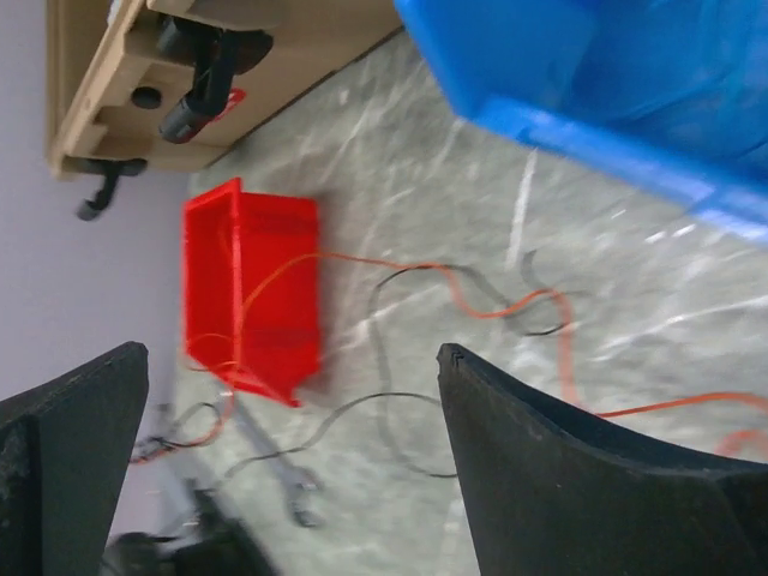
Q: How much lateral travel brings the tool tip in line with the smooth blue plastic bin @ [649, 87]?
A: 15.2cm to the right, roughly.
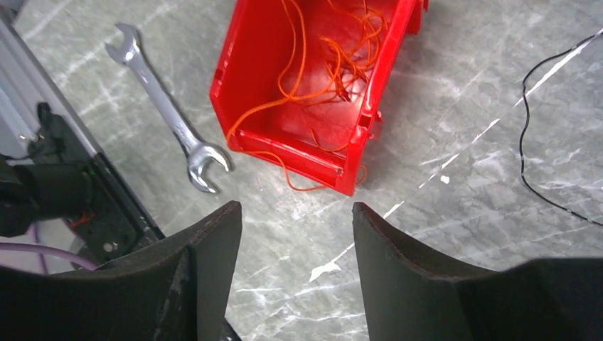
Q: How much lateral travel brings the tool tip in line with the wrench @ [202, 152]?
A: 10.2cm to the left, roughly.
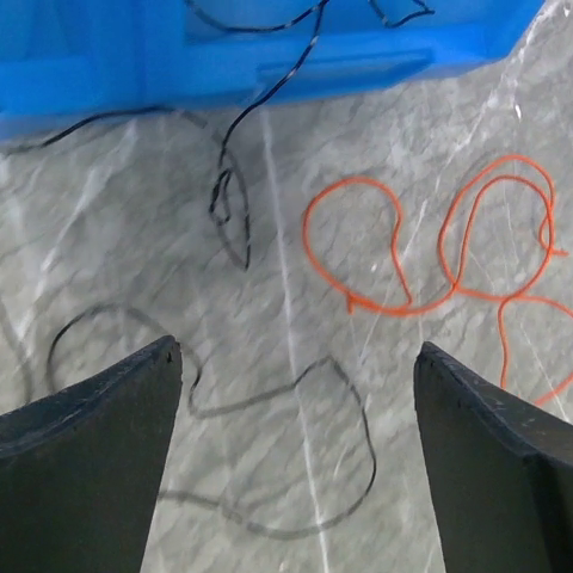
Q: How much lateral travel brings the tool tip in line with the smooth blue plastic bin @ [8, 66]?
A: 8.1cm to the left, roughly.
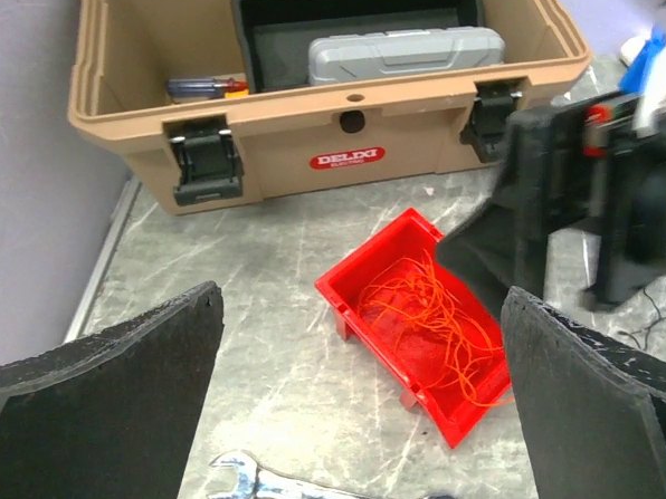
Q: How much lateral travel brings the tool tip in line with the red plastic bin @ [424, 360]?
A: 4.6cm to the right, roughly.
